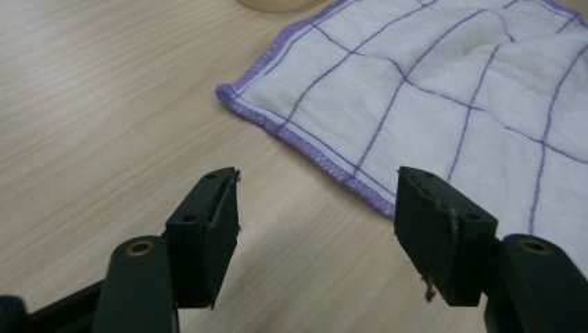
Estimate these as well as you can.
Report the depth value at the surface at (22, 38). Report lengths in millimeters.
185 mm.

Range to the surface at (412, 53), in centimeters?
20.8 cm.

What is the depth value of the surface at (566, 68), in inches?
8.4 in.

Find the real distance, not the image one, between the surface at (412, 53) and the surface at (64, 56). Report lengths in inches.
8.8 in.

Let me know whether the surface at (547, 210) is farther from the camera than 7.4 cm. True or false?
True.

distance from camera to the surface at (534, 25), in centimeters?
24.0 cm.

